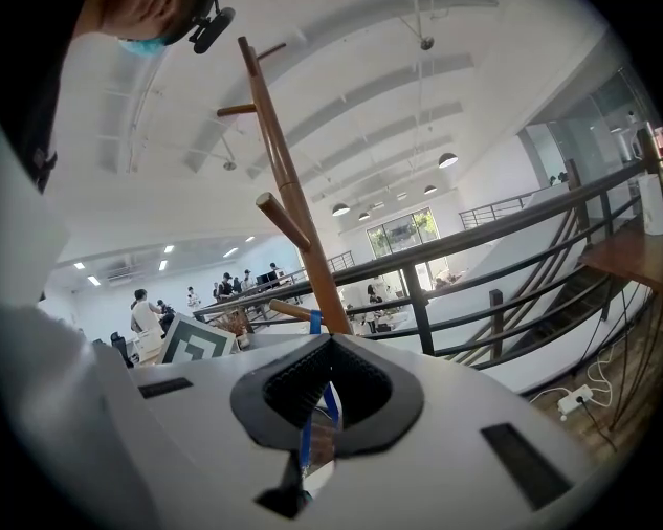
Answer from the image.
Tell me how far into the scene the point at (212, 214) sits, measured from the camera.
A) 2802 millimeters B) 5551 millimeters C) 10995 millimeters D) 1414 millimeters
A

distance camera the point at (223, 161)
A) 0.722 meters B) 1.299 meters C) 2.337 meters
C

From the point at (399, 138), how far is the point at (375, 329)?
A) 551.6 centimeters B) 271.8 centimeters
A

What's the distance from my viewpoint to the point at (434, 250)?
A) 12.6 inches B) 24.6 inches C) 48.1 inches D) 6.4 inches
B

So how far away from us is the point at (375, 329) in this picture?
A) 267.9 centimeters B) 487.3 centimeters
B

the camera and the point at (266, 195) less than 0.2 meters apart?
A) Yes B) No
A

